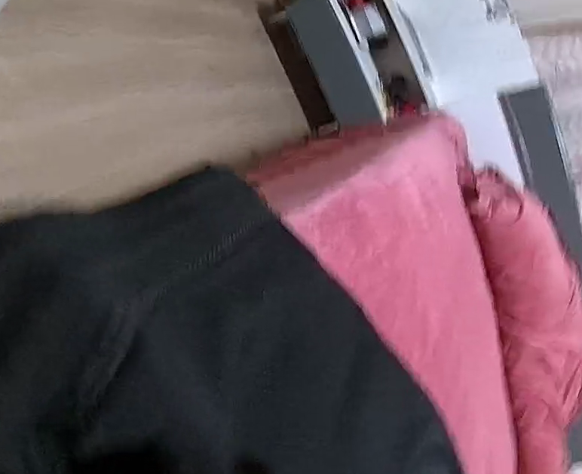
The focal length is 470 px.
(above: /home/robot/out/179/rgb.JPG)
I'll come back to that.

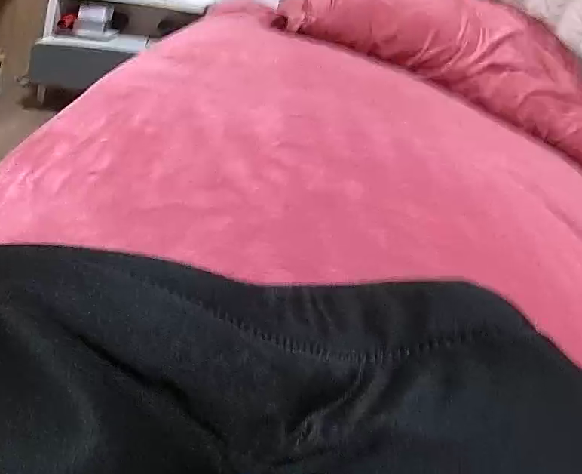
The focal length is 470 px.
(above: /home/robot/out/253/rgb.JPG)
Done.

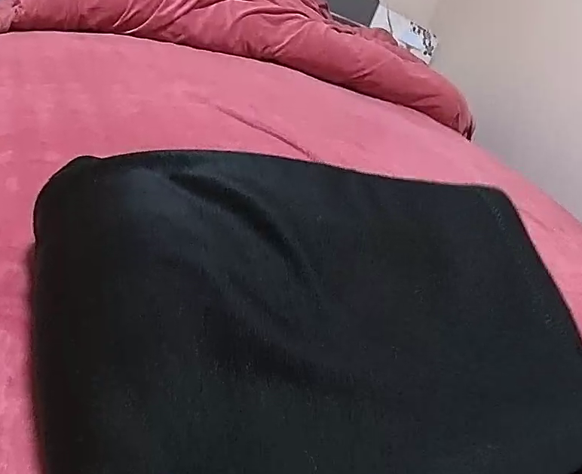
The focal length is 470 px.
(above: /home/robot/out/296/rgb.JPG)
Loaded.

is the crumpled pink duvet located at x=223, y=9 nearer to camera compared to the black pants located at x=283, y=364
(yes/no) no
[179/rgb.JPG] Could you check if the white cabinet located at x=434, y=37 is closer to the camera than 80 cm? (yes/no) no
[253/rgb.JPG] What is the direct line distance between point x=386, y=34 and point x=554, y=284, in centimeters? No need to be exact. 78 cm
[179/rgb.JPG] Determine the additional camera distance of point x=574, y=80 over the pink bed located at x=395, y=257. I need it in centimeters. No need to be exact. 108 cm
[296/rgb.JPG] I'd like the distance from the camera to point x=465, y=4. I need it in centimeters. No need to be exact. 222 cm
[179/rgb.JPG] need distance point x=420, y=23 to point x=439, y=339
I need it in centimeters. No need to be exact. 155 cm
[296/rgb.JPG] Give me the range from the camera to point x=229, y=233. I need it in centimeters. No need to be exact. 21 cm
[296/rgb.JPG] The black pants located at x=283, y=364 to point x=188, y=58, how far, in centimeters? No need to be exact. 92 cm
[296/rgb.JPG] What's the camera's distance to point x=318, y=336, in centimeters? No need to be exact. 18 cm
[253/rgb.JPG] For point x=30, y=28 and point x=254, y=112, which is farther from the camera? point x=30, y=28
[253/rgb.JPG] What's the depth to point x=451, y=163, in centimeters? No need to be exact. 51 cm
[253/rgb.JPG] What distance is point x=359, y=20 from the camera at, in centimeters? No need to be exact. 94 cm
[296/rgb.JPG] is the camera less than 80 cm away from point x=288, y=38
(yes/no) no
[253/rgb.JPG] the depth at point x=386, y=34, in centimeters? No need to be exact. 95 cm
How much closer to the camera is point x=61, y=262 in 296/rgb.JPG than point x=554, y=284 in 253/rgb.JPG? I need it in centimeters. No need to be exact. 16 cm
